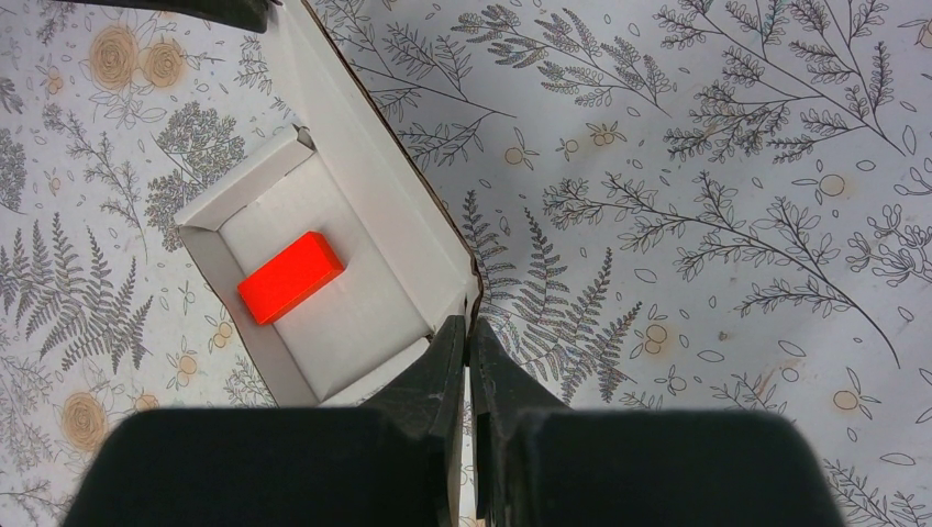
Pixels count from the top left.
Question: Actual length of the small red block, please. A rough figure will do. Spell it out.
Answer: Fifty-five millimetres.

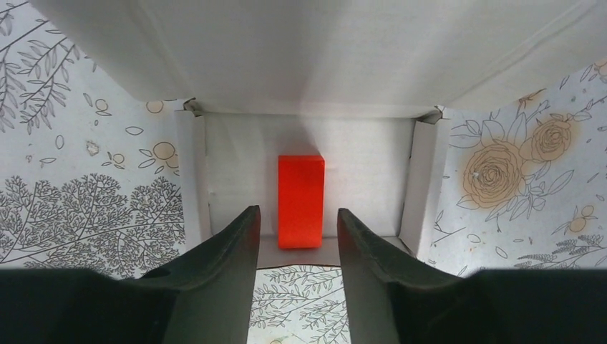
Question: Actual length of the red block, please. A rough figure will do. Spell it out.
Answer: Fifty-two millimetres.

